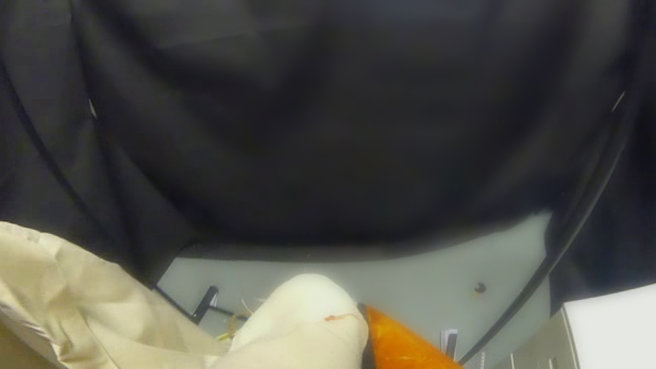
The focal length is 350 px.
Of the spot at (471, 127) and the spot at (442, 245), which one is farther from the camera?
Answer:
the spot at (442, 245)
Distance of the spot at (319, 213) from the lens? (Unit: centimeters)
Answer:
about 117.4 cm
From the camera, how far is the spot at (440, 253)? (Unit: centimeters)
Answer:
about 119.7 cm
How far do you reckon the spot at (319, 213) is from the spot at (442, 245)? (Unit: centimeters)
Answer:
about 48.8 cm
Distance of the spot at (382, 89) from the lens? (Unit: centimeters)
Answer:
about 85.6 cm
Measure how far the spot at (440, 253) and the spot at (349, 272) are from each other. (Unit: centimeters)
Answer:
about 35.1 cm
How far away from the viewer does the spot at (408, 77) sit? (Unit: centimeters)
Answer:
about 82.7 cm
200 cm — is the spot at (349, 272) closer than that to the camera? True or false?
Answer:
true
